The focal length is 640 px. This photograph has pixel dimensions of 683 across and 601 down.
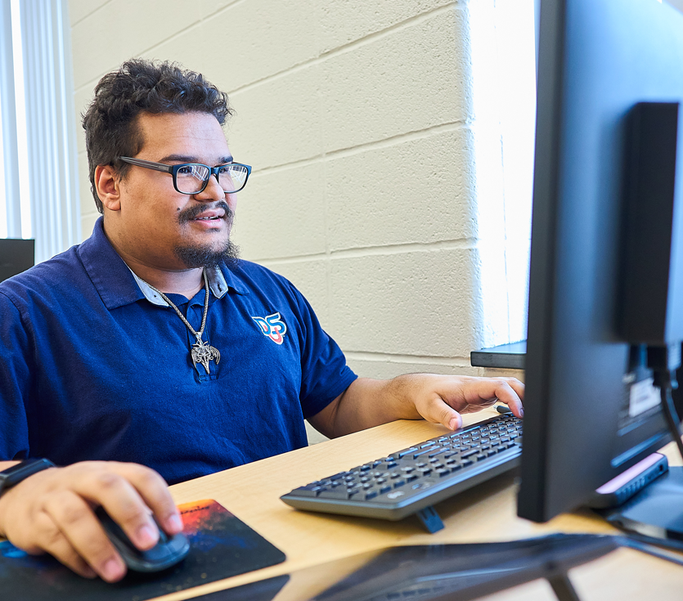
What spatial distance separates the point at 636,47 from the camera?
469 millimetres

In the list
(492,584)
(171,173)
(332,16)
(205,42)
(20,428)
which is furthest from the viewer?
(205,42)

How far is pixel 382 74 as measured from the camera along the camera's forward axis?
156 centimetres

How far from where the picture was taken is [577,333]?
1.41 feet

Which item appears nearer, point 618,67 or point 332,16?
point 618,67

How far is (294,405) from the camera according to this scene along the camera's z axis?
4.33 ft

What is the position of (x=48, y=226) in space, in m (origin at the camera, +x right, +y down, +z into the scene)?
(-1.35, -0.34, 2.93)

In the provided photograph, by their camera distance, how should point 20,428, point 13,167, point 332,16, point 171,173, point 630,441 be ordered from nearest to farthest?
point 630,441 → point 20,428 → point 171,173 → point 332,16 → point 13,167

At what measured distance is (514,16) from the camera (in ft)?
4.96

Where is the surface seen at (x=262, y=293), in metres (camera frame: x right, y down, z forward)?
(-0.18, -0.02, 1.41)

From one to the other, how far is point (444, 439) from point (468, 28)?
99cm

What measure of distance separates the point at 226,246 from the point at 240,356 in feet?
0.82

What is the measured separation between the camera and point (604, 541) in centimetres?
48

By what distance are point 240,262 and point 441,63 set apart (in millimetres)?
639

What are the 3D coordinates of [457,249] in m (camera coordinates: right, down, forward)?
(0.26, -0.11, 1.45)

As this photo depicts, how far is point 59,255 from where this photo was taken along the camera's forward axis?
124cm

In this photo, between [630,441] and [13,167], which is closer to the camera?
[630,441]

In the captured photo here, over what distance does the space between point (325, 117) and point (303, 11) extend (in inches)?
12.0

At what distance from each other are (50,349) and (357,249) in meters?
0.83

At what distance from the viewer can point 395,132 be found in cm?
154

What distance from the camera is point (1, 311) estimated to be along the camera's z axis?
1.05 metres

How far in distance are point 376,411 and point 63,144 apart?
2282mm

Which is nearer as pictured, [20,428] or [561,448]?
[561,448]
